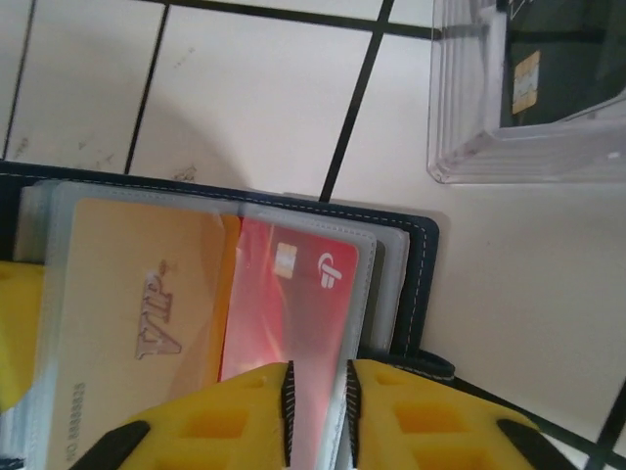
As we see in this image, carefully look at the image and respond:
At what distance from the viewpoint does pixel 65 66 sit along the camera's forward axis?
0.647 feet

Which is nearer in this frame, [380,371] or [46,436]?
[380,371]

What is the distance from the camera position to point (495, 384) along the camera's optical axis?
11.3cm

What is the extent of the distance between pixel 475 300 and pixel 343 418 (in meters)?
0.054

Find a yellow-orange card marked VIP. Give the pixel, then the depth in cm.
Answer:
[148, 323], 12.5 cm

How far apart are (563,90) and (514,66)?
1.7 cm

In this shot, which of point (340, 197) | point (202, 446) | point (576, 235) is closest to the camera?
point (202, 446)

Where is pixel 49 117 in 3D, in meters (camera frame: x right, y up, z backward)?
(-0.140, 0.065, -0.203)

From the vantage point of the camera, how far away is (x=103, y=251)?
112 millimetres

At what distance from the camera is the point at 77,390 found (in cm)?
11.2

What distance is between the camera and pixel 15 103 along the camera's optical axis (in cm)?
21.6

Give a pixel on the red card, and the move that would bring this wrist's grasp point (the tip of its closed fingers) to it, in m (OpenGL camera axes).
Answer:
(294, 295), offset (-0.008, 0.016, -0.033)

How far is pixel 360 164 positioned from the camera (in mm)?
131

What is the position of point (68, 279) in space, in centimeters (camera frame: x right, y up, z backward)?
(-6.8, -1.1, -10.6)

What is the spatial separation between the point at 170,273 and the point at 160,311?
0.043 ft

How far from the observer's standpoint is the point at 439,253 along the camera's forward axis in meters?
0.120

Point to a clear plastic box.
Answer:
(529,98)

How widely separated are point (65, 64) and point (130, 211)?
0.136 metres

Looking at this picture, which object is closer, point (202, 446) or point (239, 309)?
point (202, 446)

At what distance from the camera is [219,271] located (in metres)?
0.141
